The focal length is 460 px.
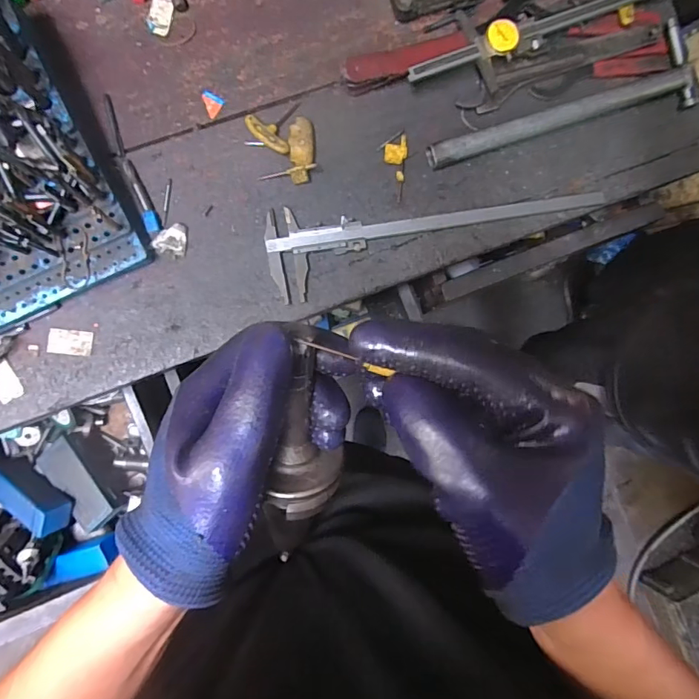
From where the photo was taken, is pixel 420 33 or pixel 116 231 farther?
pixel 420 33

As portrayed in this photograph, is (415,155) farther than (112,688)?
Yes

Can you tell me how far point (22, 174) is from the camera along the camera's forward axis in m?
0.432

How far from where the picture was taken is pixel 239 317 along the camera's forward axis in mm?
501

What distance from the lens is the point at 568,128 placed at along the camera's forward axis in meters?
0.543

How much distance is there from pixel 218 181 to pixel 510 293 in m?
0.981

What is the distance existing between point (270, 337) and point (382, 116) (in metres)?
0.426

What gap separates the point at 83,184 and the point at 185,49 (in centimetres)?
20.0

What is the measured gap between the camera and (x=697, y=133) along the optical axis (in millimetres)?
558

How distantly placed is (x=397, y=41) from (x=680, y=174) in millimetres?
387

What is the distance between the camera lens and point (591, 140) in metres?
0.547

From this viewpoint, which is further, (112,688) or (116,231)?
(116,231)

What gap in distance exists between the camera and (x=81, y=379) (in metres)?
0.483

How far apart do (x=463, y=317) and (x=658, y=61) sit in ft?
2.761

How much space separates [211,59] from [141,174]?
152mm

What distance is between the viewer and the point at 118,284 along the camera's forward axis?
1.619 feet

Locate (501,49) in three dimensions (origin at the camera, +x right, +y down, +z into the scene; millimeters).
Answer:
(168, -332, 504)

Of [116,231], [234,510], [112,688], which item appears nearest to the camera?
[234,510]

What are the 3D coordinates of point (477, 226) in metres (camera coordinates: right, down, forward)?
(0.150, -0.143, 0.532)

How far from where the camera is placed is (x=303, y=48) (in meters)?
0.518

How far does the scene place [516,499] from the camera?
7.20 inches

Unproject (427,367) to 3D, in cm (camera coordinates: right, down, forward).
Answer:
(3.3, 0.8, 19.5)

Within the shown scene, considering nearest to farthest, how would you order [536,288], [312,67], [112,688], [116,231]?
1. [112,688]
2. [116,231]
3. [312,67]
4. [536,288]
